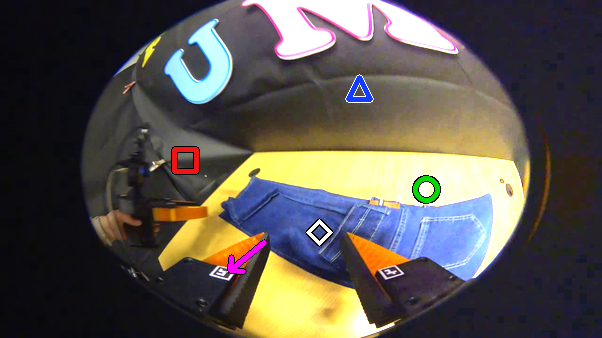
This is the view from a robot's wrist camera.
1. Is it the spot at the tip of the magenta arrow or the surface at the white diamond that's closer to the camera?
the spot at the tip of the magenta arrow
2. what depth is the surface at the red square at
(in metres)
0.669 meters
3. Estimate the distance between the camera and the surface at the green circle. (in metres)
0.271 meters
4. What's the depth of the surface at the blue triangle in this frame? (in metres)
0.244 meters
